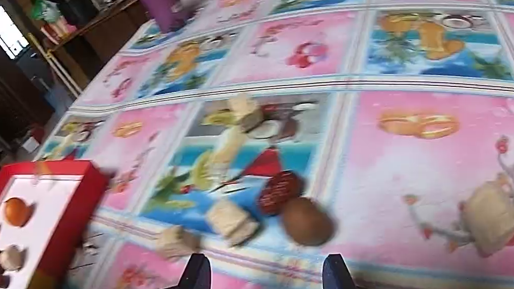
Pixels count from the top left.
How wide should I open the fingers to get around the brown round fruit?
It's about 0.023 m across.

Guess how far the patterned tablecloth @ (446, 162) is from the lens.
That's 0.158 m.

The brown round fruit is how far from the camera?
0.150 m from the camera.

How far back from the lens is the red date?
The red date sits about 0.176 m away.

